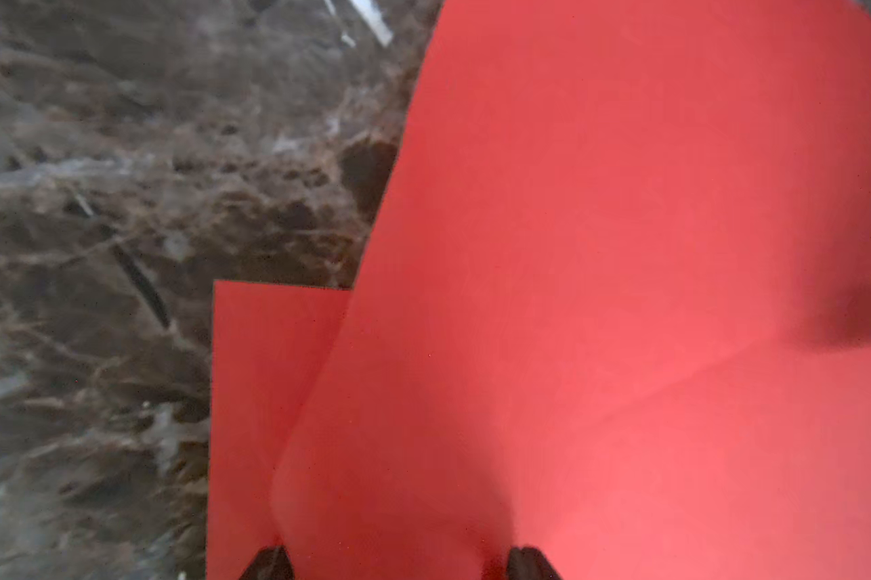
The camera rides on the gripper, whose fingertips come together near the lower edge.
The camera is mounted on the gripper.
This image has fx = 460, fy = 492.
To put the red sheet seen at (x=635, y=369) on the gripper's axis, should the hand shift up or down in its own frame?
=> up
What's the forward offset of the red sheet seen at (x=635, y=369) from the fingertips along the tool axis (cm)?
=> around 2.4 cm
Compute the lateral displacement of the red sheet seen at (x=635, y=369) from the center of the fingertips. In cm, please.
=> 5.4 cm to the right
